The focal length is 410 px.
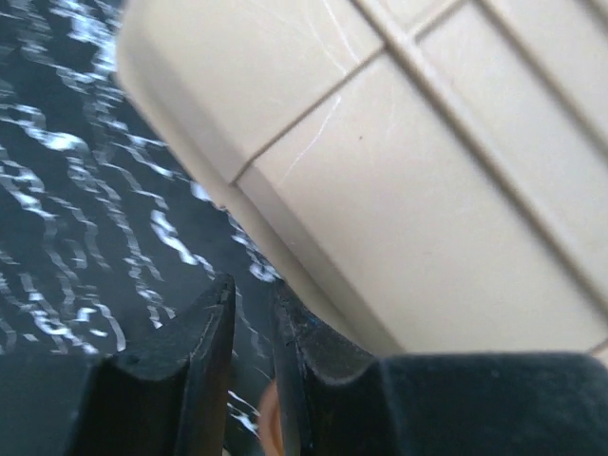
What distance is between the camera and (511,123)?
0.170 meters

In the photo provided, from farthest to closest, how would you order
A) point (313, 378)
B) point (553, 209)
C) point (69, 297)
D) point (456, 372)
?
1. point (69, 297)
2. point (553, 209)
3. point (313, 378)
4. point (456, 372)

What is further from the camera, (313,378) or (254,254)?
(254,254)

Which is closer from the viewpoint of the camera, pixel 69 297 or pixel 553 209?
pixel 553 209

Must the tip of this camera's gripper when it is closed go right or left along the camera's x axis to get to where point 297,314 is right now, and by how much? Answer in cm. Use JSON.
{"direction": "right", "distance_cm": 1.8}

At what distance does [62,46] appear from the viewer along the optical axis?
31.7 centimetres

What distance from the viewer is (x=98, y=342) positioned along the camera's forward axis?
343 mm

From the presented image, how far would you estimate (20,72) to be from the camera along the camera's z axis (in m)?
0.322

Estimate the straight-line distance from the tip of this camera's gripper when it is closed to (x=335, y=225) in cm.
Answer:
4.7

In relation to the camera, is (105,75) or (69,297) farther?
(69,297)

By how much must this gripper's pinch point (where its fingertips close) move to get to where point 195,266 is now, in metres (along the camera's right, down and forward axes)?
(-0.070, 0.012, 0.182)

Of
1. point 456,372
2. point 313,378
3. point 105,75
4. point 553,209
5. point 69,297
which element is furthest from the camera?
point 69,297

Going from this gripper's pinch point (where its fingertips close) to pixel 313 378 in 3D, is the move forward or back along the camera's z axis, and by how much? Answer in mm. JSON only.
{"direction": "back", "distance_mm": 85}

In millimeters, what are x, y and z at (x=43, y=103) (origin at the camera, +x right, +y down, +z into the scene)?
(-220, -106, 323)

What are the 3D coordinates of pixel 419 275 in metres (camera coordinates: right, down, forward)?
(0.047, 0.020, 0.177)

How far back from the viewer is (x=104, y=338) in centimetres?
34.3

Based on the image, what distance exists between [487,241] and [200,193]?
0.219 metres

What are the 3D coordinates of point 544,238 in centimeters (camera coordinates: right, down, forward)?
(9.5, 0.4, 17.3)

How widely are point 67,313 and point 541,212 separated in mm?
357

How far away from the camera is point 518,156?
171 mm

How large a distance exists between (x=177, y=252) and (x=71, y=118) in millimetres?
143

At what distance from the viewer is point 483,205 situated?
173 mm

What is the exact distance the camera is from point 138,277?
1.097ft

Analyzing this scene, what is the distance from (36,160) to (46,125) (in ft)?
0.101

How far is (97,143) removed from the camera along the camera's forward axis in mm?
324

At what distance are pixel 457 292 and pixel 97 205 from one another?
0.286m
